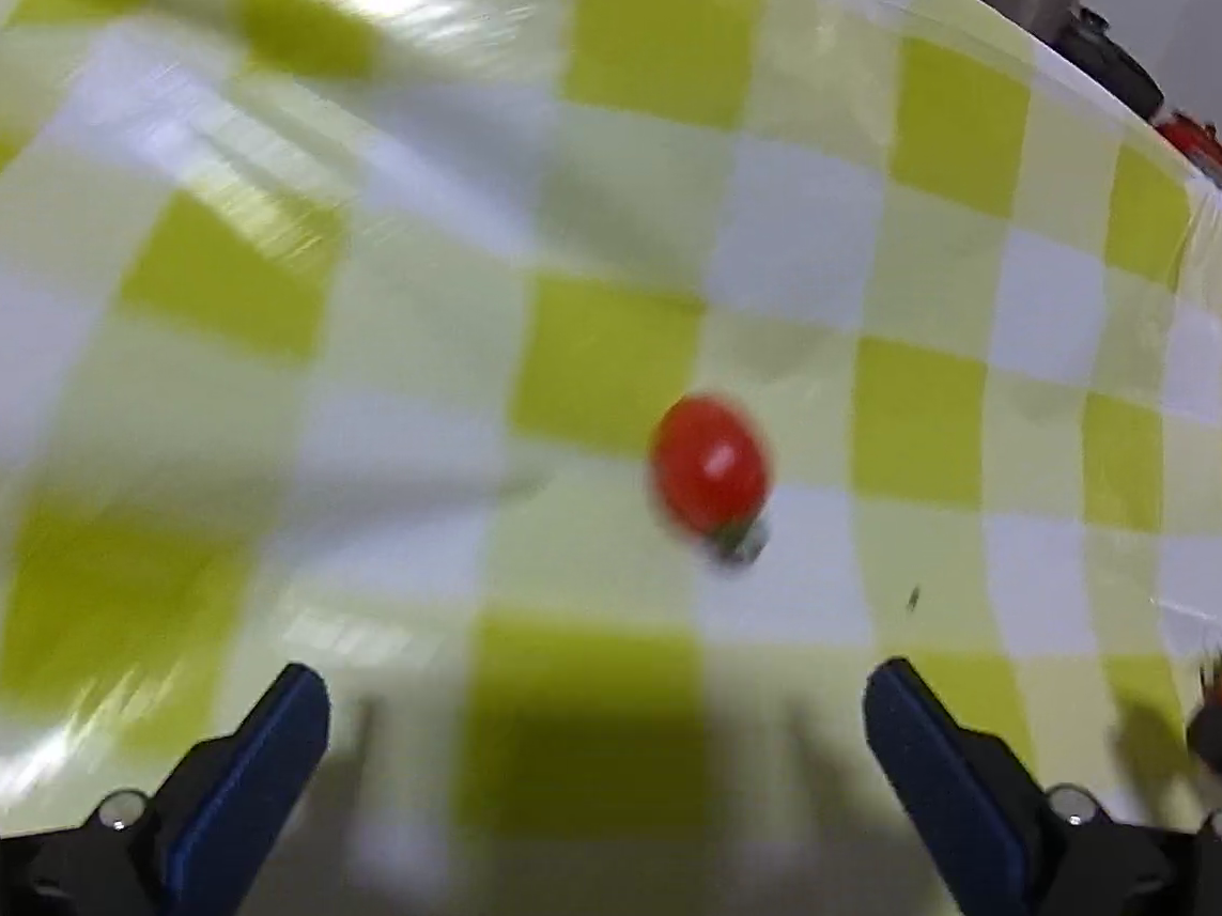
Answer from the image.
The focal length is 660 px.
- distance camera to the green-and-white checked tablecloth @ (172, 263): 5.4 inches.
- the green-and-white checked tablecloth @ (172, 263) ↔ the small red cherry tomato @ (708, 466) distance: 6.0 inches.
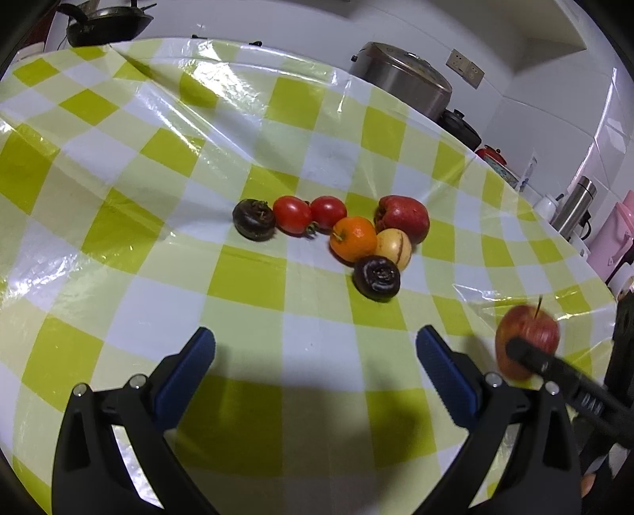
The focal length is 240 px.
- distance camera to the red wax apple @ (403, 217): 9.5 inches.
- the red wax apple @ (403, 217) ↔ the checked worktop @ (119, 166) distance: 10.5 inches.
